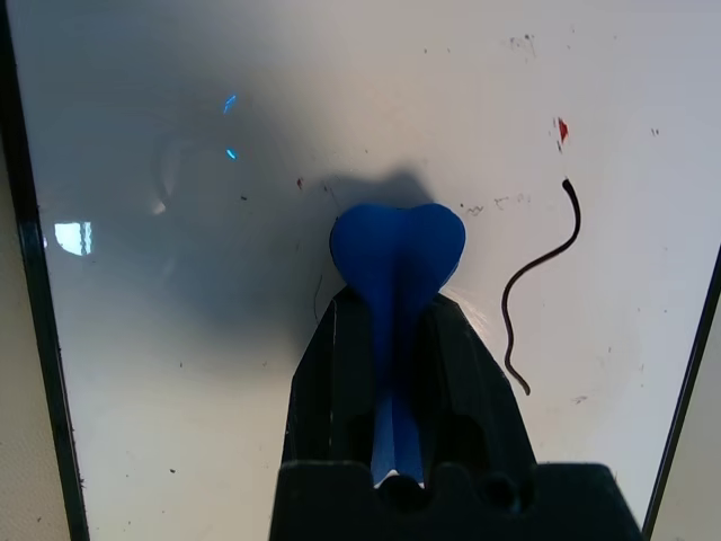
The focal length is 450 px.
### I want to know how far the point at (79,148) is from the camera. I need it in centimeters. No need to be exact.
About 11 centimeters.

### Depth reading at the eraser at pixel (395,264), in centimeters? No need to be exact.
Close to 11 centimeters.

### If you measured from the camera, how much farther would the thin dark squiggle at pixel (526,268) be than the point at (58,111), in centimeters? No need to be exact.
4 centimeters more distance.

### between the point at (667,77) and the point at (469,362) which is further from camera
The point at (667,77), by depth.

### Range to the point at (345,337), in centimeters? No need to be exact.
The camera is 10 centimeters from the point at (345,337).

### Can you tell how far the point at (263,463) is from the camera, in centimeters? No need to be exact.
It's about 15 centimeters away.

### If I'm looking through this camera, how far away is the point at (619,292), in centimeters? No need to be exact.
I'd say 15 centimeters.

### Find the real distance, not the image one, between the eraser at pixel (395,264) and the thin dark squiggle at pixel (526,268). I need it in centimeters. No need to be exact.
Roughly 6 centimeters in a straight line.

